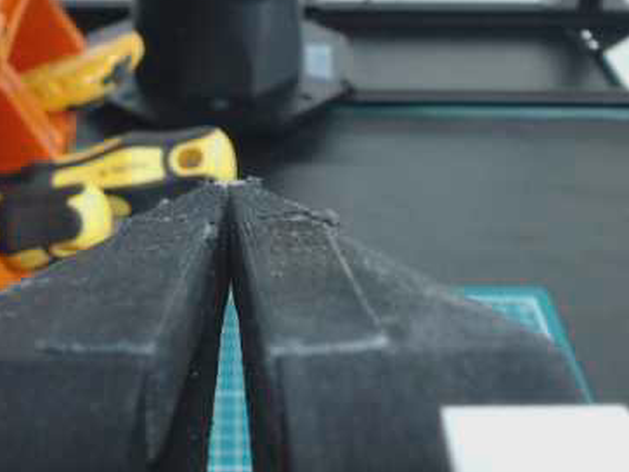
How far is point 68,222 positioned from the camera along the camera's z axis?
474 mm

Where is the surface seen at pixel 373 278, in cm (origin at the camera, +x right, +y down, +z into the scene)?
(0.4, 0.3, 8.0)

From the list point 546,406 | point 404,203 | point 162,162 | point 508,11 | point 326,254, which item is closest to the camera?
point 546,406

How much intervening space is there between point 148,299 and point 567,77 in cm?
80.1

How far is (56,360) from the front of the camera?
0.199ft

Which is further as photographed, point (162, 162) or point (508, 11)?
point (508, 11)

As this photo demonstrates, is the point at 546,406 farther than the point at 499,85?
No

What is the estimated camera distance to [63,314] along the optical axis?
2.76 inches

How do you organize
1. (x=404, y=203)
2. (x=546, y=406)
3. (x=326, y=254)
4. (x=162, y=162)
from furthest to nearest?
(x=404, y=203) > (x=162, y=162) > (x=326, y=254) > (x=546, y=406)

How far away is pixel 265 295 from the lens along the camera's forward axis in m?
0.076

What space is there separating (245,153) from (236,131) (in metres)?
0.016

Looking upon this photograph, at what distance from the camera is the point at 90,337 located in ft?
0.215

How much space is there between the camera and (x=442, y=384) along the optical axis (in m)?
0.060

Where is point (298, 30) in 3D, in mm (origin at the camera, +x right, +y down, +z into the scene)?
(-10, -136, 725)

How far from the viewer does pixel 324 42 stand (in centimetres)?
81.6

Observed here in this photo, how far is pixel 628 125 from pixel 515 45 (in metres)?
0.146

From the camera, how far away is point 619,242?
0.652m

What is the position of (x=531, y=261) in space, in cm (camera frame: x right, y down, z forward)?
(12.1, 1.4, 63.0)

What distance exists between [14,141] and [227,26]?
0.631 ft

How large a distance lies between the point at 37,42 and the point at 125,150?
167mm

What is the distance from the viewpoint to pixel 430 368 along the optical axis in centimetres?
6.1

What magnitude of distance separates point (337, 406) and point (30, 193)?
0.435m

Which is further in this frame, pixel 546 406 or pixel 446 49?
pixel 446 49
